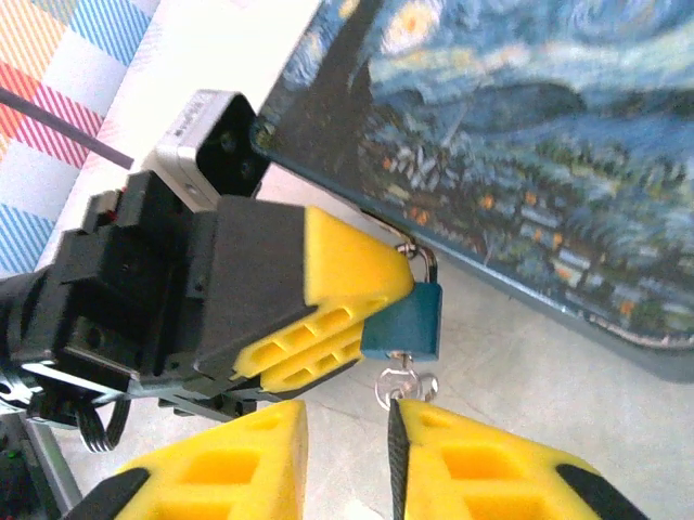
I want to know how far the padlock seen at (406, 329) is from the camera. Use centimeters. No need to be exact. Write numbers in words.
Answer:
Thirteen centimetres.
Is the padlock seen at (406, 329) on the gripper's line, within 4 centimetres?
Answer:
Yes.
